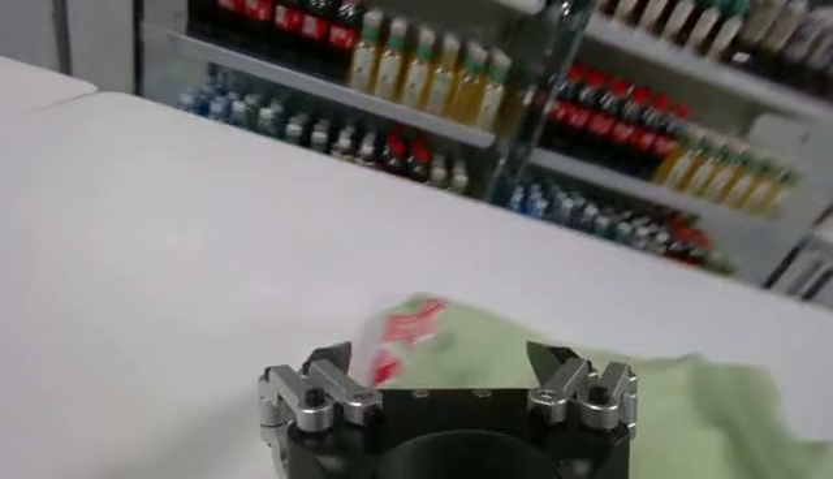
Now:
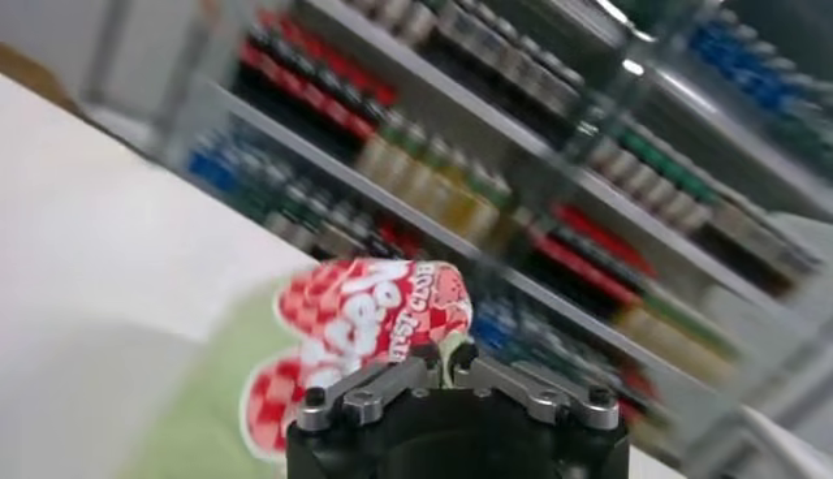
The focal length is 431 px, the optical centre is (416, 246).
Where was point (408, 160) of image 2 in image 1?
[397, 60]
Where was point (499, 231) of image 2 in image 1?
[508, 110]
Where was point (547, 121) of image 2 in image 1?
out of view
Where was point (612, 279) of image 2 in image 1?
[645, 132]
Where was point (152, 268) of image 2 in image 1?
[138, 183]
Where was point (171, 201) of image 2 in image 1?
[144, 122]
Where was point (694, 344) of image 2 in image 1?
[746, 179]
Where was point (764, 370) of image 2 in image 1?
[831, 186]
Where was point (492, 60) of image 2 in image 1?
out of view
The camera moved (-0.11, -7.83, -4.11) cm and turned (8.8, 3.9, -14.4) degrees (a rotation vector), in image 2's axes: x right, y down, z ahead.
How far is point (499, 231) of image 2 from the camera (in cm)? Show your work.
Same point in image 1: (508, 110)
Lens distortion: small
Corrected for the turn = (508, 110) rotated by (-8.8, -3.9, 14.4) degrees = (497, 203)
Shift in y = 203 − 231 = -28 px
Pixels from centre = 203 − 246 = -43 px
Depth = (focal length × move down − pixels from centre × move ahead) / shift = (431 × (-7.83) − (-43) × (-4.11)) / (-28) = (-3374.73 − 176.73) / (-28) = -3551.46 / (-28) = 126.8 cm
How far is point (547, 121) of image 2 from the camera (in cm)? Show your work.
Same point in image 1: out of view, so can't triangulate
Depth by eye ≈ 125.1 cm
